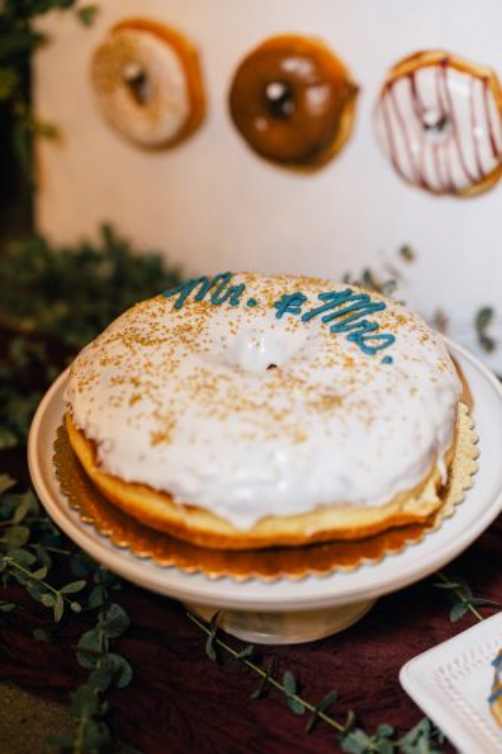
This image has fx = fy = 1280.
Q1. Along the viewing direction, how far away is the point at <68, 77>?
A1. I'd say 121.8cm.

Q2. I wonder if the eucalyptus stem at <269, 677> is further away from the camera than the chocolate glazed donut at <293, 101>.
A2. No.

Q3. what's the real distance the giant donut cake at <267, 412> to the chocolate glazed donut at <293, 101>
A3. Around 37.9cm.

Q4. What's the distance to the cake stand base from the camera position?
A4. 78.3cm, roughly.

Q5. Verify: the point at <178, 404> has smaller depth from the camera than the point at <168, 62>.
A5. Yes.

